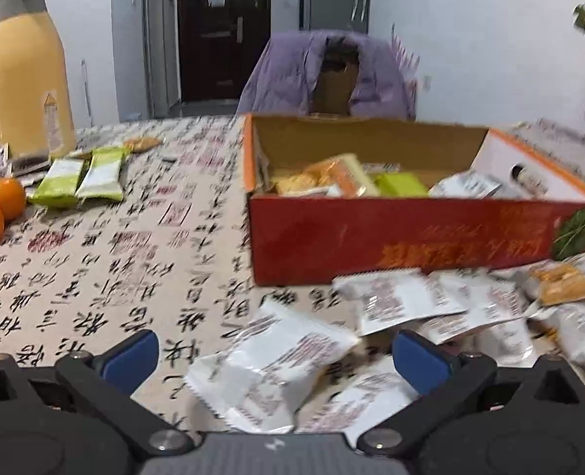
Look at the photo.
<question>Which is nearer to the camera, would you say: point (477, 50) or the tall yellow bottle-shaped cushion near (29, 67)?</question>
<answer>the tall yellow bottle-shaped cushion near (29, 67)</answer>
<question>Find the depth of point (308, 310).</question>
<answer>approx. 23.6 cm</answer>
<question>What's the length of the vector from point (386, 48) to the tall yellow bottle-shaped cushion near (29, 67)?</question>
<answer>approx. 113.9 cm</answer>
